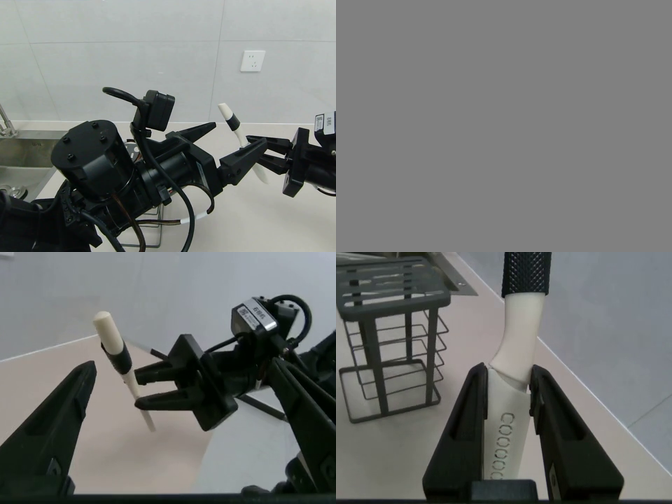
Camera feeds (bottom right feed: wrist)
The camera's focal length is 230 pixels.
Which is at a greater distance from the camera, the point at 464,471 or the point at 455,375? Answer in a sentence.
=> It would be the point at 455,375.
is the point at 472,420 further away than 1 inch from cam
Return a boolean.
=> True
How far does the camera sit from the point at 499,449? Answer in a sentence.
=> It's roughly 5.2 inches from the lens.
